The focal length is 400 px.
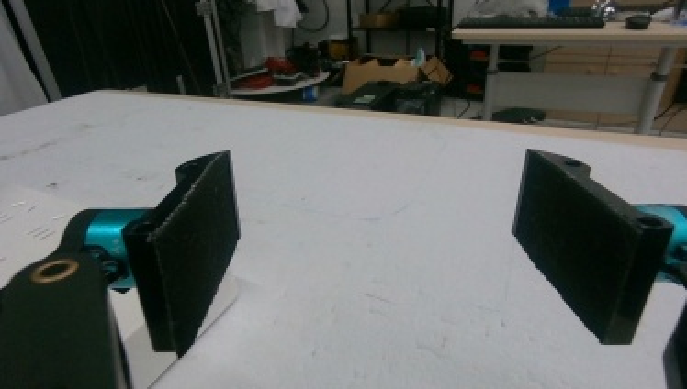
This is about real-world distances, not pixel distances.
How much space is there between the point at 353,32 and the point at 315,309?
334.9 centimetres

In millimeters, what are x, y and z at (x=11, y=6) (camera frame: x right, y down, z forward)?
(-1196, -679, 1442)

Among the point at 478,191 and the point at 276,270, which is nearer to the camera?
the point at 276,270

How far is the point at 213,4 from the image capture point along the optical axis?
2.366 metres

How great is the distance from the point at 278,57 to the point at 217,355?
310.1 cm

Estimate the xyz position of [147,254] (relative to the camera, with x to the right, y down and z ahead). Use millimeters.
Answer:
(-34, 10, 69)

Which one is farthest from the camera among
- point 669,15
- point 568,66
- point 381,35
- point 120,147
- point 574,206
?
point 381,35

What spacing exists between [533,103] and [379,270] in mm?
1763

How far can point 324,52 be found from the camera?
10.829 feet

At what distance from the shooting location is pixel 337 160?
0.355 m

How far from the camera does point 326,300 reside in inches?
8.01

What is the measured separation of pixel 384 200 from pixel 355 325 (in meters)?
0.118

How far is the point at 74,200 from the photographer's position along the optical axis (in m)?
0.316

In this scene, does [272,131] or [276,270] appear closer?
[276,270]

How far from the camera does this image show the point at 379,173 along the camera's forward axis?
1.078ft

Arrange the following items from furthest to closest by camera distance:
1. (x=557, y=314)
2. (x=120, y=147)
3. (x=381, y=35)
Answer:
1. (x=381, y=35)
2. (x=120, y=147)
3. (x=557, y=314)

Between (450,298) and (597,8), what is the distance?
155.5 cm

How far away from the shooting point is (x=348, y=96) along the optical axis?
1.752m

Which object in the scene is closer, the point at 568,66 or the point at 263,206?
the point at 263,206

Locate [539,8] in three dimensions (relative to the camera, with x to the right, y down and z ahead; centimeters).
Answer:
(71.1, -67.8, 144.5)

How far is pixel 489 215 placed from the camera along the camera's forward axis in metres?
0.263

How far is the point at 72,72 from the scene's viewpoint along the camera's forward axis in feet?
5.260

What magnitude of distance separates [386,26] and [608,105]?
1.850 m
